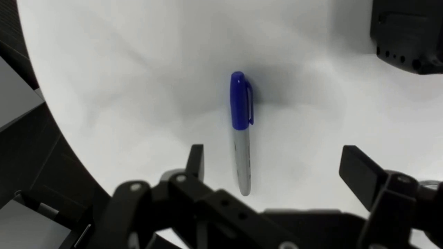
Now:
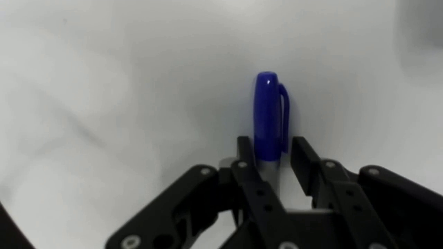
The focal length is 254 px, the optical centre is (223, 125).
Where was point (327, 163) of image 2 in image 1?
on the gripper
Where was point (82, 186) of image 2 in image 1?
[123, 142]
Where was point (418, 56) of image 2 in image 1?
[347, 59]
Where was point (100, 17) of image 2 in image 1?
[129, 34]
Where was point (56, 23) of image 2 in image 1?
[101, 39]
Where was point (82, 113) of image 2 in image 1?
[120, 96]
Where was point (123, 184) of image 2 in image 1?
[148, 141]
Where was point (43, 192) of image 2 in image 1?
[98, 145]
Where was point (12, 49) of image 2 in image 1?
[76, 55]
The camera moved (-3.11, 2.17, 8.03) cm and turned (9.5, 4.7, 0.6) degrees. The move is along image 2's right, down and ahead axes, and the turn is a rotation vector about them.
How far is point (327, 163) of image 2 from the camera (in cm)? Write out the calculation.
Match in image 1: it moves with the camera, so can't triangulate
Estimated depth: about 12.7 cm
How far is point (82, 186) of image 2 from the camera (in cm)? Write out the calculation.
Match in image 1: (123, 142)
Lens distortion: small
Without the rotation = (123, 142) rotated by (-9.5, -4.7, -0.6) degrees = (95, 188)
Shift in x = 95 - 82 = 13 px
Pixels from centre = 95 - 223 = -128 px
Depth = (focal length * move right - pixels from centre * move ahead) / shift = (254 * (-3.11) - (-128) * 8.03) / 13 = (-789.94 - (-1027.84)) / 13 = 237.9 / 13 = 18.3 cm
